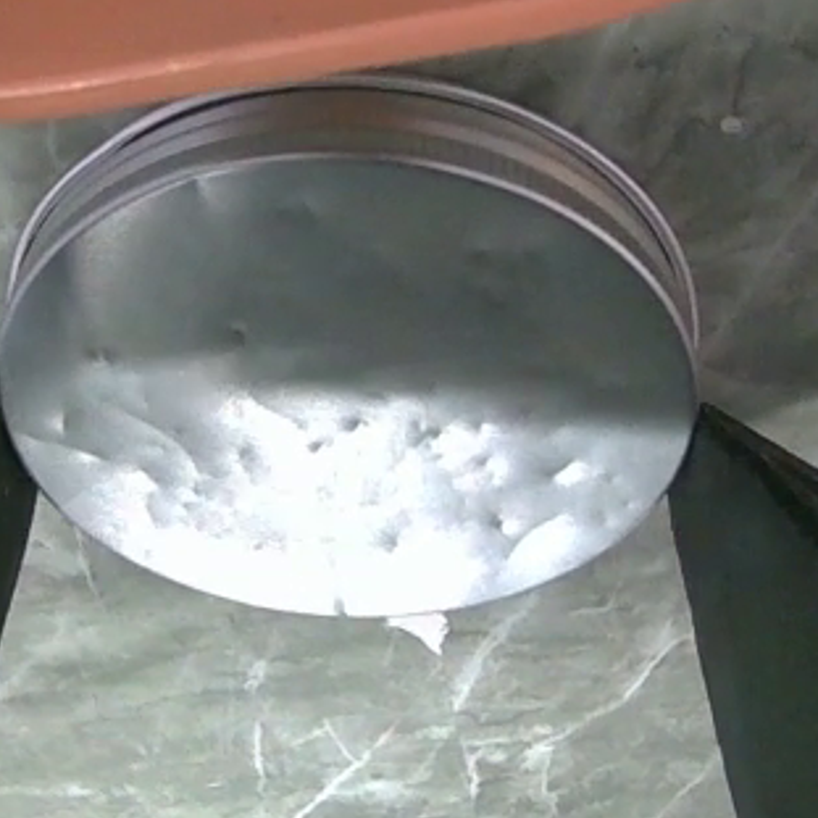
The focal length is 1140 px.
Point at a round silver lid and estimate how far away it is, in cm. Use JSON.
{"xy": [353, 395], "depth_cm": 12.3}
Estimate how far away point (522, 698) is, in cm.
20.2
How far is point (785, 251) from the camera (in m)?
0.130
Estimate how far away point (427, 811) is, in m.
0.236
